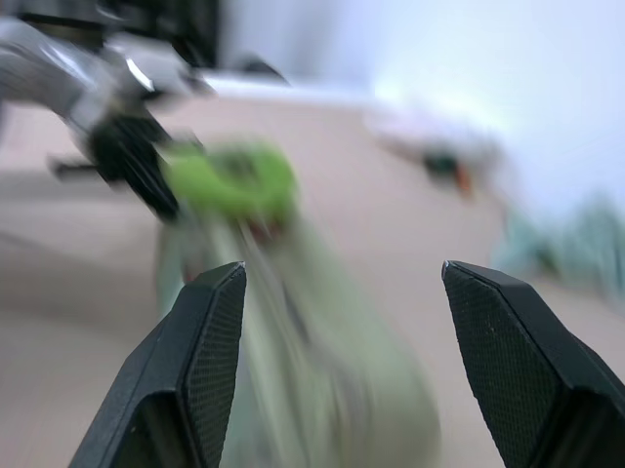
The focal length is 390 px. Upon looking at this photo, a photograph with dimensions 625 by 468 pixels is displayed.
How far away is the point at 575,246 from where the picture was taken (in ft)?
1.700

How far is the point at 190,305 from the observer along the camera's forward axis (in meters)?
0.074

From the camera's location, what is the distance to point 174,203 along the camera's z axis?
0.288 meters

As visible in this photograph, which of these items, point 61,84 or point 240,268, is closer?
point 240,268

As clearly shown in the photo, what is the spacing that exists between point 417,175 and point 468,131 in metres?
0.127

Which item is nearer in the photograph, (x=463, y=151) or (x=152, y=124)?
(x=152, y=124)

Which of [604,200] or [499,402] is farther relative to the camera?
[604,200]

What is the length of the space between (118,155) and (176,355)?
0.279 m

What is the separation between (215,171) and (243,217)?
0.033 metres

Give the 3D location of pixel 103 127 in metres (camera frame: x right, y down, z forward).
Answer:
(-0.162, -0.085, 0.300)

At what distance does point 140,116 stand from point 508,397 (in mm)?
323

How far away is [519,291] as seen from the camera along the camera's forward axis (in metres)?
0.076

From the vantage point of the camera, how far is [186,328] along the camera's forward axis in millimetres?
69

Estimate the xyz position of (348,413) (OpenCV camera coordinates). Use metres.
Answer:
(0.016, 0.072, 0.155)

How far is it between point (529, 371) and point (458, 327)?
3.2 centimetres

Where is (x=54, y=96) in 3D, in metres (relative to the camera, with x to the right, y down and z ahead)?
(-0.214, -0.117, 0.319)

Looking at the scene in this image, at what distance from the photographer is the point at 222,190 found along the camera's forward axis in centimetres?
21.9

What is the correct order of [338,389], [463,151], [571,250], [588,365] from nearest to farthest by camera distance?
[588,365]
[338,389]
[571,250]
[463,151]

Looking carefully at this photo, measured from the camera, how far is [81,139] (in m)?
0.309

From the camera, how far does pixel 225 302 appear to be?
82mm

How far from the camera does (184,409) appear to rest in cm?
6.0

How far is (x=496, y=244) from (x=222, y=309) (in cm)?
53.4

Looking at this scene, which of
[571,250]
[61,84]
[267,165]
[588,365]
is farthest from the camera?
[571,250]
